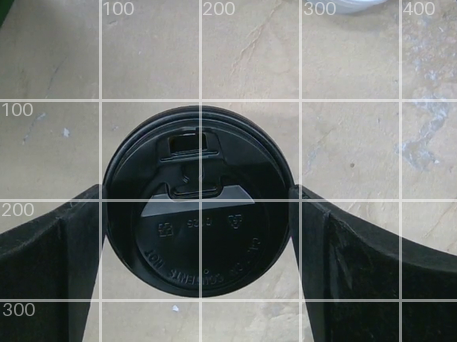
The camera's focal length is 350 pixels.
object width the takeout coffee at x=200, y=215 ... 8 centimeters.
